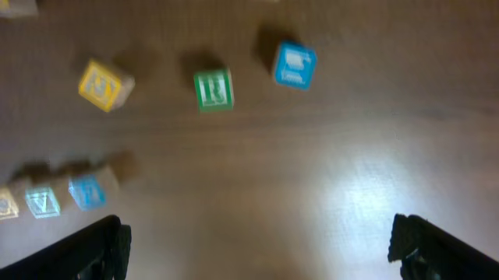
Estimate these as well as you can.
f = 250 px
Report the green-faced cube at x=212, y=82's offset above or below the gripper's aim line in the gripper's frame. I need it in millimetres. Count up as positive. 24
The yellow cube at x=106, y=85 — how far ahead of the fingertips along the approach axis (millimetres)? 150
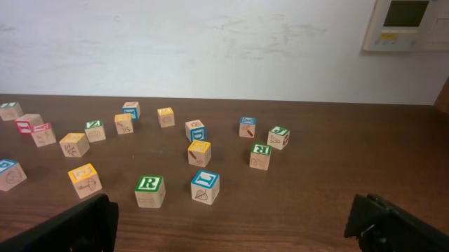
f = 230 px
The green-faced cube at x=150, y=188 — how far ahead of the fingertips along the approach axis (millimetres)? 162
